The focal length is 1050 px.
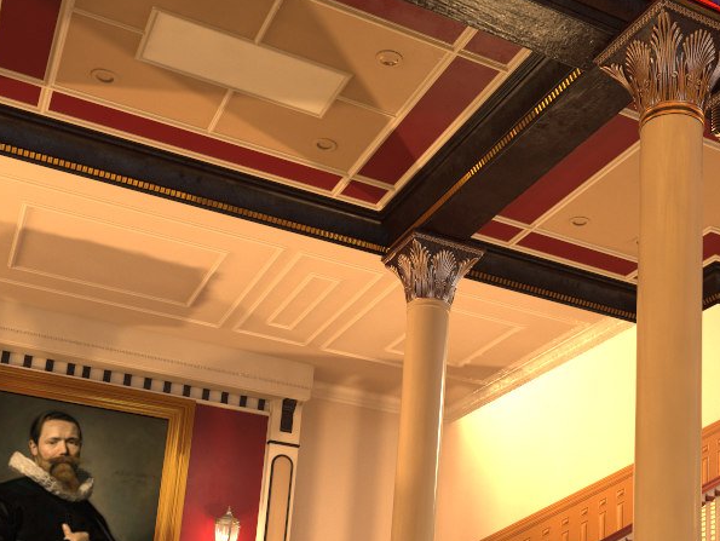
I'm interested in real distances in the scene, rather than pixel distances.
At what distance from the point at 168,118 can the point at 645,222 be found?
3871 millimetres

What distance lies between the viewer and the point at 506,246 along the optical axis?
9480 mm

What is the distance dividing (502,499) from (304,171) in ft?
23.3

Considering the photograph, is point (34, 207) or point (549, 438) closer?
point (34, 207)

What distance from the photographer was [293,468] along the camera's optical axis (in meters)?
12.8

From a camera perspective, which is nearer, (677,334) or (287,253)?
(677,334)

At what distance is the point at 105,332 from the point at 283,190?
4.27 m

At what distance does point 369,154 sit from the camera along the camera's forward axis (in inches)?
328

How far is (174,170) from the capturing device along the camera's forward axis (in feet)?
28.5

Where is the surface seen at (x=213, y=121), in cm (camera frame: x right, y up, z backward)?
(-106, 104, -817)

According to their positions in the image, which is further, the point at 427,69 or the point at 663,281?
the point at 427,69

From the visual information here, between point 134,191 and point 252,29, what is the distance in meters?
2.76

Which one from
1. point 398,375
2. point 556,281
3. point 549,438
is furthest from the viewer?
point 549,438

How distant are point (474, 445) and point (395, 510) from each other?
638 centimetres

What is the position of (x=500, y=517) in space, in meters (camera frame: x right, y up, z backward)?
(1.94, -3.33, -14.04)

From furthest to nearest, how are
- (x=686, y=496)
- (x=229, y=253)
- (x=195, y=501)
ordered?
(x=195, y=501) → (x=229, y=253) → (x=686, y=496)

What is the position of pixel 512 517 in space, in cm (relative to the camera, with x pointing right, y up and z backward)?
(212, -335, -1411)

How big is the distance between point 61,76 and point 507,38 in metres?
3.21

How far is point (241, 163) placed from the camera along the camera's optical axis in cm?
870

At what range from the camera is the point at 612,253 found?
942 centimetres

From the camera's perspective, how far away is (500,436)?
14.5 metres

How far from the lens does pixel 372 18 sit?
6.94 meters

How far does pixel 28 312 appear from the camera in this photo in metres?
12.1
